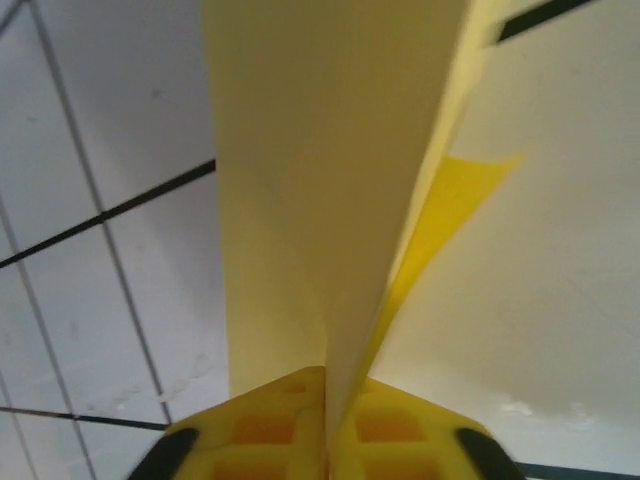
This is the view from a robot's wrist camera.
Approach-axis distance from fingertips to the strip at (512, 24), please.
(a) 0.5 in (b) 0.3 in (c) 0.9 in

c

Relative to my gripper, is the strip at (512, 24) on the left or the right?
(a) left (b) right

b

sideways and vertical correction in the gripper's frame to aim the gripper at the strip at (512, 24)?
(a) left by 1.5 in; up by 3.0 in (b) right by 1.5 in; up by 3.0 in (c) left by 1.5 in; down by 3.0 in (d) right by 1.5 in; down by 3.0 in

b

